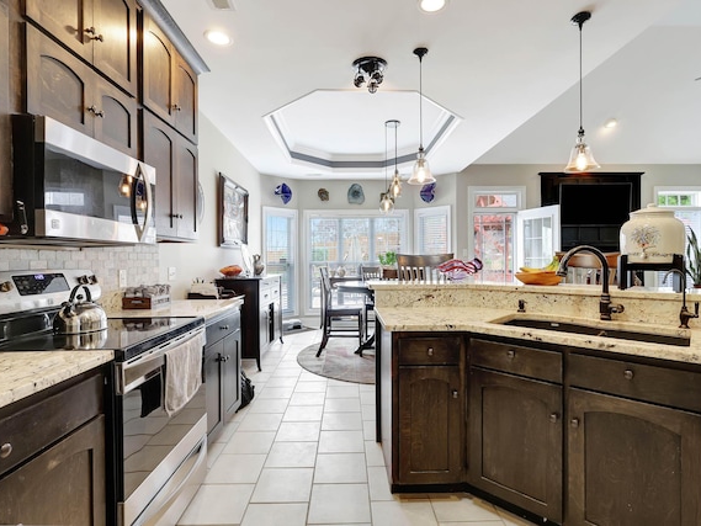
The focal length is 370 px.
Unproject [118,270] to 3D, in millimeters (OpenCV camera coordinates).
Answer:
(-1415, 46, 2304)

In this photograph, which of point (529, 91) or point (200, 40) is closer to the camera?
point (200, 40)

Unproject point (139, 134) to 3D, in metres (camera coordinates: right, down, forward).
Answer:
(-1.11, -0.67, 1.98)

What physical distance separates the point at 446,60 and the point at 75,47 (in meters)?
2.12

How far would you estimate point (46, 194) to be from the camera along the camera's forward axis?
1.29 m

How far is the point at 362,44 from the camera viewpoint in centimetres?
236

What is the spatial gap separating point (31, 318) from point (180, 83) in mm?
1618

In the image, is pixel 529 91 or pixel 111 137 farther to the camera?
pixel 529 91

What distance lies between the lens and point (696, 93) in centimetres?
482

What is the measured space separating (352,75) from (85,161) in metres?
1.97

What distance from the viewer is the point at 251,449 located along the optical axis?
2419 mm

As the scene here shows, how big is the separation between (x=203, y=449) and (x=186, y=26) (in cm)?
240

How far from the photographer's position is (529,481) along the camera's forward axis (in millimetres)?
1619

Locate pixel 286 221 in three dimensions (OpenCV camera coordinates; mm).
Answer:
(-1103, -724, 6452)

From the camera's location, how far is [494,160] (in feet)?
19.5

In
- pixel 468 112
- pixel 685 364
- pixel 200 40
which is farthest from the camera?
pixel 468 112

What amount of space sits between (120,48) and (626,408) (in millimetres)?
2693

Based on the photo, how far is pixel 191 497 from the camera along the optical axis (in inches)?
74.8

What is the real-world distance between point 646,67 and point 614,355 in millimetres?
4864

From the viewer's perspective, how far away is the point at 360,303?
19.6 feet

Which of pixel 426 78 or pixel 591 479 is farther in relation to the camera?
pixel 426 78

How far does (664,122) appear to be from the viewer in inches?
208

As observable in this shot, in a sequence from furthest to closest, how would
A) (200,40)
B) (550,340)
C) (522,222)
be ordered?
(522,222) → (200,40) → (550,340)
